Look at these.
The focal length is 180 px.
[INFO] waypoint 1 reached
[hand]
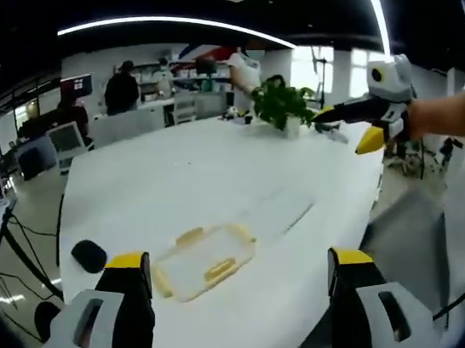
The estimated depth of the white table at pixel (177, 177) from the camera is 57 cm.
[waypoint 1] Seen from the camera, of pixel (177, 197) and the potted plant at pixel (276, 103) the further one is the potted plant at pixel (276, 103).
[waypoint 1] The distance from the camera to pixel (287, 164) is 64 cm.
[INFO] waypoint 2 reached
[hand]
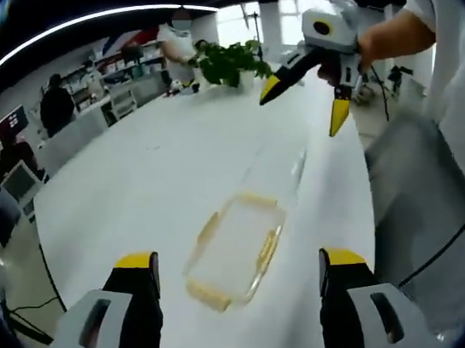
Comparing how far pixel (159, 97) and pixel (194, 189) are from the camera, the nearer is pixel (194, 189).
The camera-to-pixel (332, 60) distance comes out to 20 cm.
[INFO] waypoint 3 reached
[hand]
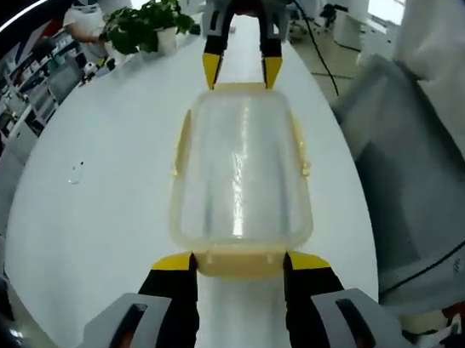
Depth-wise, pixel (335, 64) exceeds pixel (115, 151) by 164 cm.
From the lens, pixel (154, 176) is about 29 cm away.
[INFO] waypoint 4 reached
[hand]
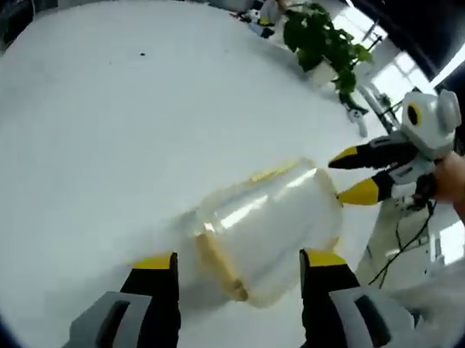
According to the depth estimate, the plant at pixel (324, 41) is 40 cm from the camera.
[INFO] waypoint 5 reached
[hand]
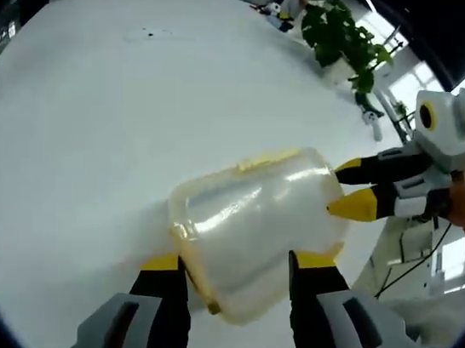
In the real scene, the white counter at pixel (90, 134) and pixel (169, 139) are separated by 10 cm, point to point.
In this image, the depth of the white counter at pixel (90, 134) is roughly 16 cm.
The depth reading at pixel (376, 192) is 12 cm.
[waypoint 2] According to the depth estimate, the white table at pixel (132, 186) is 42 cm from the camera.
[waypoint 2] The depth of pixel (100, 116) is 208 cm.
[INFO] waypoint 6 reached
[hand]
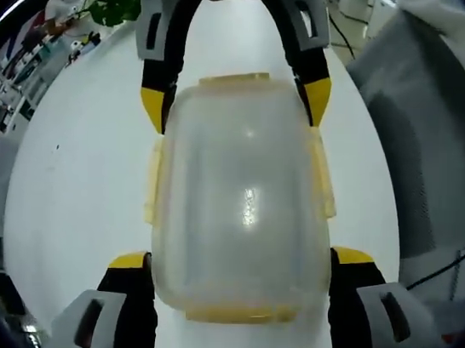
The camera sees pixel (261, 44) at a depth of 27 cm.
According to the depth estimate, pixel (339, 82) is 22 cm from the camera.
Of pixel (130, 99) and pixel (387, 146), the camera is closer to pixel (387, 146).
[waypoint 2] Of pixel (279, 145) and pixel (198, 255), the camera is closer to pixel (198, 255).
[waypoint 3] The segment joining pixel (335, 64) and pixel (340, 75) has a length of 38 cm.
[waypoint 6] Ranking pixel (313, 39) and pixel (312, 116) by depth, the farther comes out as pixel (312, 116).
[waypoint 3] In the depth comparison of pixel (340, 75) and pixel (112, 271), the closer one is pixel (112, 271).
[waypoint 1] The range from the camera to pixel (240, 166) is 63 cm.
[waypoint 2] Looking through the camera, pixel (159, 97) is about 111 cm away.
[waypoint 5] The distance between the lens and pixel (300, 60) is 50 cm.
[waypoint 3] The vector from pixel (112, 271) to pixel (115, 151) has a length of 25 cm.
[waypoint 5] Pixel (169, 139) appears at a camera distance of 20 cm.
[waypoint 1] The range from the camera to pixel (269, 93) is 86 cm.
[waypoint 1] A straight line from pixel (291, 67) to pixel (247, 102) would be 460 cm long.
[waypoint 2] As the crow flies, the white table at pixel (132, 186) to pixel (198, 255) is 28 cm.
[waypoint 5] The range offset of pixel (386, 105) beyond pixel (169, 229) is 209 cm.
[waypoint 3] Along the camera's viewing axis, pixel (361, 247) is 20 cm out.
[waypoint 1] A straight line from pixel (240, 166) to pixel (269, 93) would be 48 cm long.
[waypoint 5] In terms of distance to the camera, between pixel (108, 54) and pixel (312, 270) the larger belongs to pixel (108, 54).
